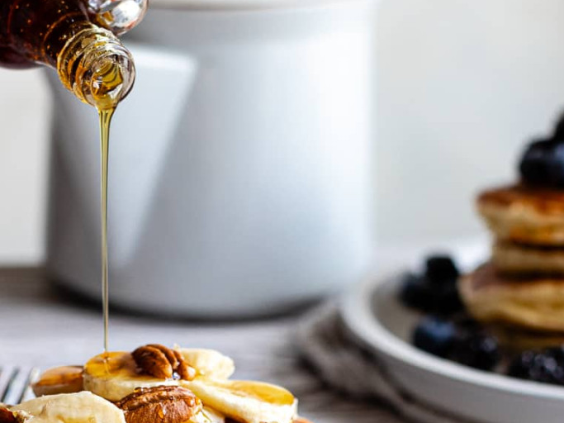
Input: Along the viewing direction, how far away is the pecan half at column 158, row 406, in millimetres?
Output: ~567 millimetres
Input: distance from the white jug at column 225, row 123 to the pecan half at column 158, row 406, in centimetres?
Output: ~31.7 centimetres
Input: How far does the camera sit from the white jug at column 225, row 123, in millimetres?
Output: ~861 millimetres
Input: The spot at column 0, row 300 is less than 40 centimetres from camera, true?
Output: no
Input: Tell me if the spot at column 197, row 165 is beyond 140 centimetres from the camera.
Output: no
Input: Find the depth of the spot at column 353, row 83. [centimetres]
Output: ~89.0 centimetres
